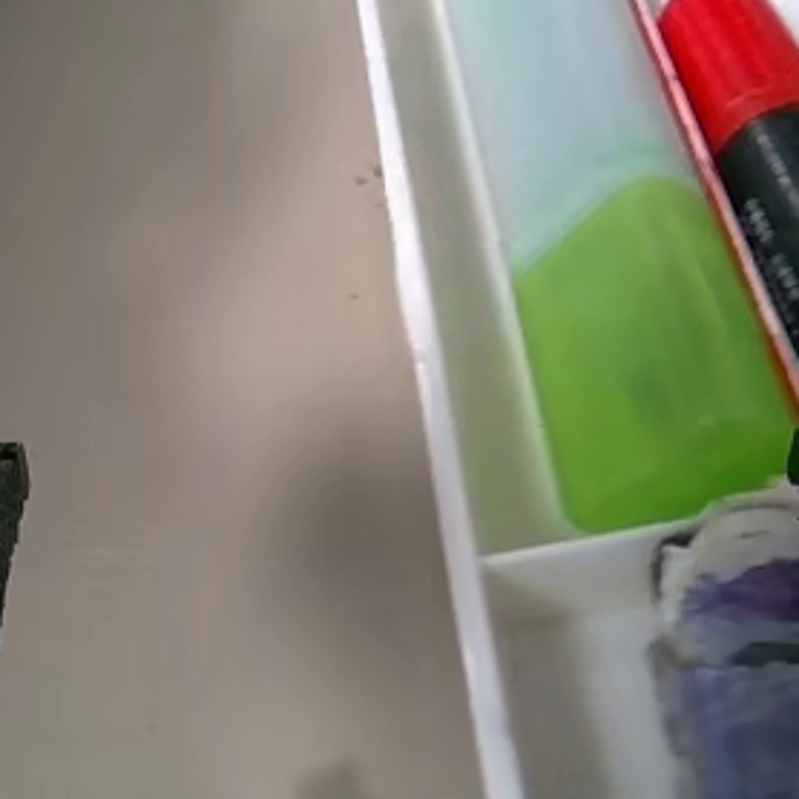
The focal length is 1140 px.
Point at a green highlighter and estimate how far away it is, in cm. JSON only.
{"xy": [662, 395], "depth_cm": 10.9}
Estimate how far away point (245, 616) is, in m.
0.123
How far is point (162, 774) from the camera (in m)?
0.115
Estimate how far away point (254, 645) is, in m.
0.121
